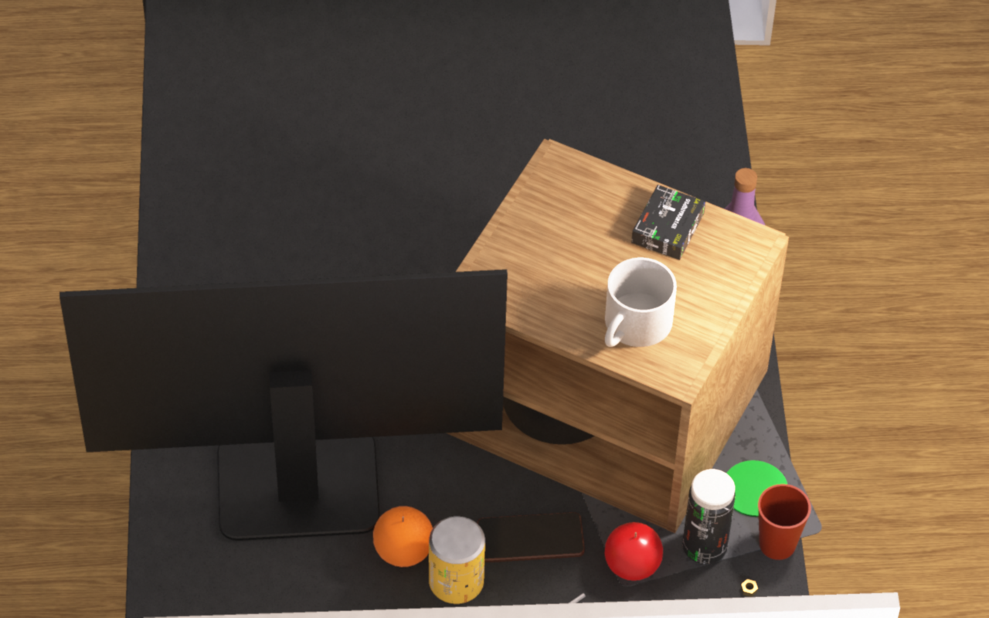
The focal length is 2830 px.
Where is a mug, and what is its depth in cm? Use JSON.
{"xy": [639, 303], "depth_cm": 373.1}
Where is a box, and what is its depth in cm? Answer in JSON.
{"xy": [668, 222], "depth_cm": 378.4}
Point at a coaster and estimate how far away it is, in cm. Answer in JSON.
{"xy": [752, 484], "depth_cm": 392.9}
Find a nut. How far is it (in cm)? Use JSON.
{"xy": [749, 584], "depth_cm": 383.2}
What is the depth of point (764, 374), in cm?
404.3
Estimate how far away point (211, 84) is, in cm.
436.3
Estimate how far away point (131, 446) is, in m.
3.805
